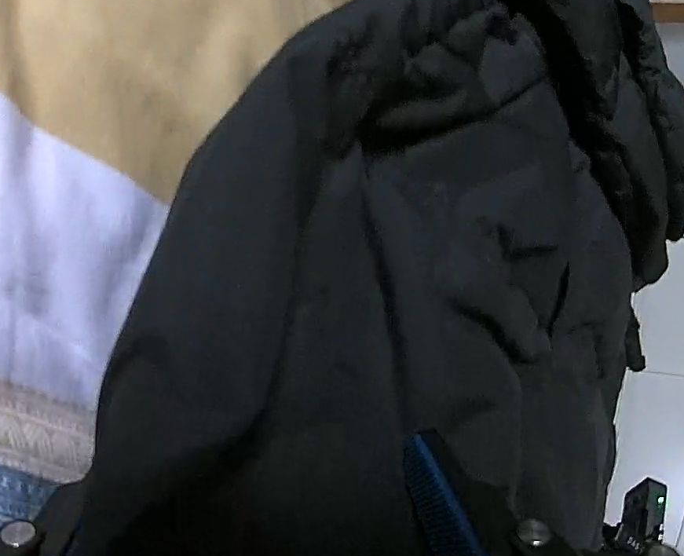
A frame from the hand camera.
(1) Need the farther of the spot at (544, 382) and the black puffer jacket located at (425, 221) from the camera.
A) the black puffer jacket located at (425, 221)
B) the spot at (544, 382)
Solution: B)
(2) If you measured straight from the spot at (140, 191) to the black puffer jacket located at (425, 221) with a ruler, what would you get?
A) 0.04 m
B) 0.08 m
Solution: B)
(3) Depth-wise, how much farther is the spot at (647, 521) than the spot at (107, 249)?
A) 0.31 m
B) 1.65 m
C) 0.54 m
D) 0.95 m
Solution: A)
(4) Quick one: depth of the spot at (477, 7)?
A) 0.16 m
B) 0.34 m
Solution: A)
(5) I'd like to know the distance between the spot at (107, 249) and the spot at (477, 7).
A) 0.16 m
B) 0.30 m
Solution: A)
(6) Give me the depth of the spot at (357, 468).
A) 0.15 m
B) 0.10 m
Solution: B)
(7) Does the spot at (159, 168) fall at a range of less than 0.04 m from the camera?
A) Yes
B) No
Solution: B)
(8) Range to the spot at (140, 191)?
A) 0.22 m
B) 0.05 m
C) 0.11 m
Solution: C)
